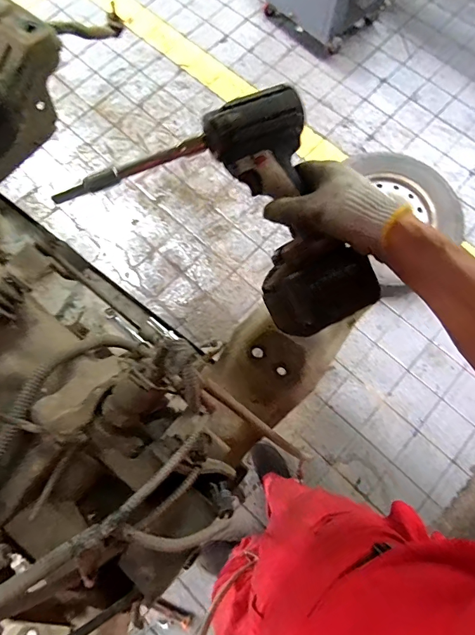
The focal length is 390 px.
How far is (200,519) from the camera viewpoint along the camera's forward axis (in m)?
0.313

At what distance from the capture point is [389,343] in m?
1.540

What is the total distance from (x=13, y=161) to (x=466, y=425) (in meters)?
1.591

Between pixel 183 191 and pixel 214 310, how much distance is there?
0.573 m

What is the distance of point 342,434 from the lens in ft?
4.672

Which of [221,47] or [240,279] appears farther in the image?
[221,47]

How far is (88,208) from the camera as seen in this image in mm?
1666

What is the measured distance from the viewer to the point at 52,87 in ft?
6.180

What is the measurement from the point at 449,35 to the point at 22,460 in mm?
2668

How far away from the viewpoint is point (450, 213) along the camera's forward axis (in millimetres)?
1537

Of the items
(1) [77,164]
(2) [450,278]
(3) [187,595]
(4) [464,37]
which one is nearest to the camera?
(2) [450,278]

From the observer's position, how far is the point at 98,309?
65.6 cm

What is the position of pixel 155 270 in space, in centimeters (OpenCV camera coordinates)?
(-34.0, -19.5, 160.7)

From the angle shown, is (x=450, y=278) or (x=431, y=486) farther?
(x=431, y=486)

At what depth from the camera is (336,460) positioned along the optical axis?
1.400 m

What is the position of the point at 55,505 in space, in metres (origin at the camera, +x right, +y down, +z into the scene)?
(-0.137, 0.141, 0.295)

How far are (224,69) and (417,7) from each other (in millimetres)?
1106

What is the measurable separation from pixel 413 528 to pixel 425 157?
5.623ft

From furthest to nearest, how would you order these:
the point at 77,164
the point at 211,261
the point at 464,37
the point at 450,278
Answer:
the point at 464,37, the point at 77,164, the point at 211,261, the point at 450,278

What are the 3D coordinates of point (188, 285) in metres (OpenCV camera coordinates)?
(-0.202, -0.132, 1.578)

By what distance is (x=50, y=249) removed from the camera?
1.143 ft

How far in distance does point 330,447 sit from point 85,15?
2503 mm

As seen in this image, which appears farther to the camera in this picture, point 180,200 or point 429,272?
point 180,200
